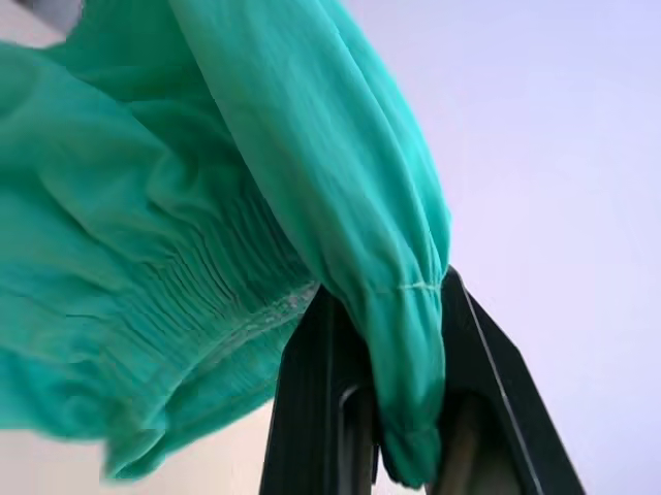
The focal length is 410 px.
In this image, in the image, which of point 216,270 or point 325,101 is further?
point 216,270

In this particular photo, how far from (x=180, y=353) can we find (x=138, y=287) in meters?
0.023

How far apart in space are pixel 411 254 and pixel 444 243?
1.1 centimetres

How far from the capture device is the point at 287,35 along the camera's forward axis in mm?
69

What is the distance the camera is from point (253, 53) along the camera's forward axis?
68mm

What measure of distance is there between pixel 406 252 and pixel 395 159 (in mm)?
16

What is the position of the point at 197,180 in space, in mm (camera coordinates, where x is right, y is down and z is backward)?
(-32, -15, -97)

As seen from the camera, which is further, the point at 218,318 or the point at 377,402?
the point at 218,318

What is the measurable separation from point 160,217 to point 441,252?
2.77 inches

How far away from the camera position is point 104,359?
12.5cm

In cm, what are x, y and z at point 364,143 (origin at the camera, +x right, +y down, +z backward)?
(0.6, -1.7, -6.8)

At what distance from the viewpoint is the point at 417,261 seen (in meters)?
0.066

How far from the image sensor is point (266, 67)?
0.068m

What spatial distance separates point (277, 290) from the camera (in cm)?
10.1

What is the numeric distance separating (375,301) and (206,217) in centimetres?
5.5

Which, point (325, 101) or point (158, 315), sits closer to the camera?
point (325, 101)

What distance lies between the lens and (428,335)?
0.061 metres

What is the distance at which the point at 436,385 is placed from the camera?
0.198ft

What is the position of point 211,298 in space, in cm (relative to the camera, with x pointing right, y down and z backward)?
(-3.2, 1.5, -10.9)

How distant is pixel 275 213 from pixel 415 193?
2.4 cm

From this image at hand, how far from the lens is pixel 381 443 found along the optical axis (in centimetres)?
6.3
